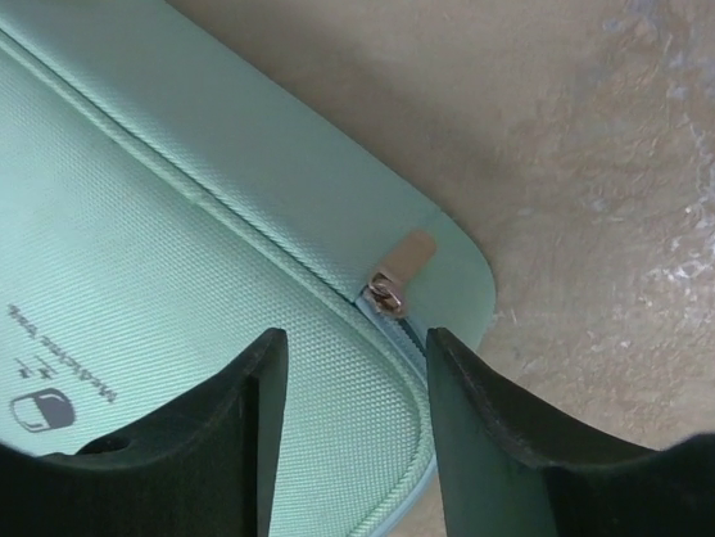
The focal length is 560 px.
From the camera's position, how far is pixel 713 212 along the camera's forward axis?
0.196 m

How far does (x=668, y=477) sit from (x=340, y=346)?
0.127 metres

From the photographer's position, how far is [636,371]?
228 millimetres

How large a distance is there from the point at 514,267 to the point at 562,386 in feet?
0.192

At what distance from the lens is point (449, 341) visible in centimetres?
12.9

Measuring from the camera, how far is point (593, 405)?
0.240 meters

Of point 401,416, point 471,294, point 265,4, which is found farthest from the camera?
point 265,4

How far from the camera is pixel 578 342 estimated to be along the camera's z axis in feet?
0.762

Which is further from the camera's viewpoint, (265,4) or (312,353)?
(265,4)

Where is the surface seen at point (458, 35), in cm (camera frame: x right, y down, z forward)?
(3.7, -8.6, 20.7)

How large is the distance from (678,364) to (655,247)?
51mm

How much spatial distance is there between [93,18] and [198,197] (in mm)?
84

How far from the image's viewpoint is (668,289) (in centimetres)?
21.1

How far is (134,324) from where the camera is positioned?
0.607ft

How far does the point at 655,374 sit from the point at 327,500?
0.465ft

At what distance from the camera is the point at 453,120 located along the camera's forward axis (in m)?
0.219

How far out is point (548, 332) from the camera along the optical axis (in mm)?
236

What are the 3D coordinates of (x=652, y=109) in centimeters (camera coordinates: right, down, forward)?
(10.2, -5.5, 19.2)

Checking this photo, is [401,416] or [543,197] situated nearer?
[401,416]

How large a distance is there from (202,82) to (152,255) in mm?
66

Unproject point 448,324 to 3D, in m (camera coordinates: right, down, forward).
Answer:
(0.029, 0.018, 0.178)

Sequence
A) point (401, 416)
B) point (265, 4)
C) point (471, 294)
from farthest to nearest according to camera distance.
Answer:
point (265, 4) > point (471, 294) > point (401, 416)

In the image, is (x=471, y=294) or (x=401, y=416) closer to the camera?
(x=401, y=416)
